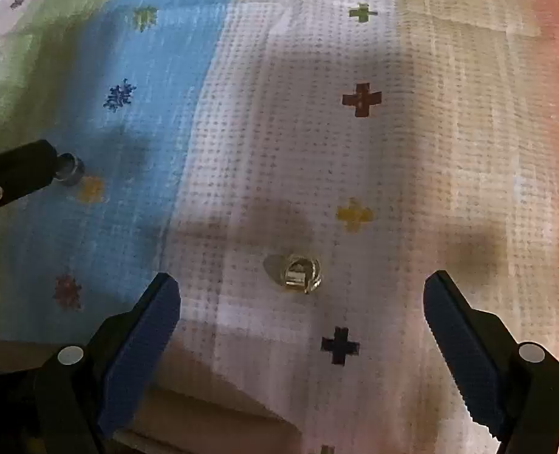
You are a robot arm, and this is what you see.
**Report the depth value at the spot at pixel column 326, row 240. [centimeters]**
16.2 cm

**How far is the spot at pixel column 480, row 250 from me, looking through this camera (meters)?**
0.150 m

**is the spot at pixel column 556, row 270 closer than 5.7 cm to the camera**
nope

